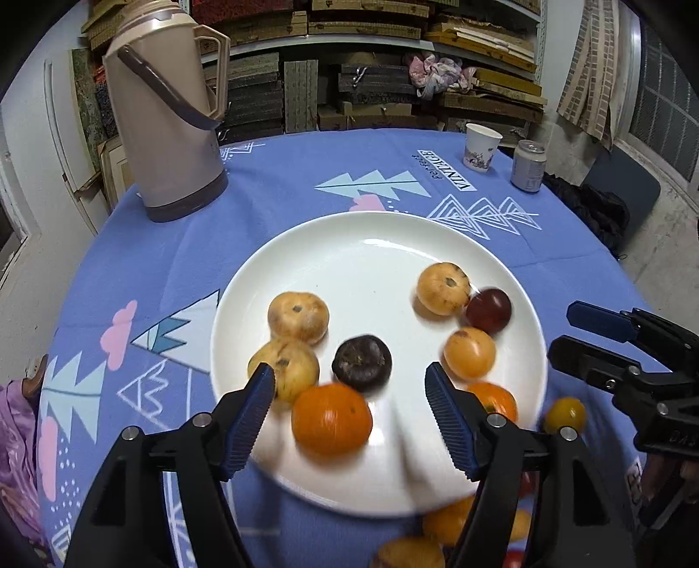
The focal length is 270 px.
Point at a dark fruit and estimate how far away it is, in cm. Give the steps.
Pixel: (362, 363)
Edge pixels: (338, 348), (389, 375)
Apparent size = √((389 - 338)² + (375 - 348)²) = 58 px
True size ≈ 3.8 cm
Depth = focal length × true size / apparent size = 270 × 3.8 / 58 = 17.7 cm
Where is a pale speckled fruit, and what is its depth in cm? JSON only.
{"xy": [292, 359], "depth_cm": 15.6}
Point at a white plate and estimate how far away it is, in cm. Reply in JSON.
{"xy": [362, 261], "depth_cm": 25.6}
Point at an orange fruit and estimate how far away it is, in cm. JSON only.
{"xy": [331, 417], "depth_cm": 13.0}
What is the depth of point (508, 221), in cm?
33.0
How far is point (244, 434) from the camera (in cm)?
7.8
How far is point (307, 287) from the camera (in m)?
0.236
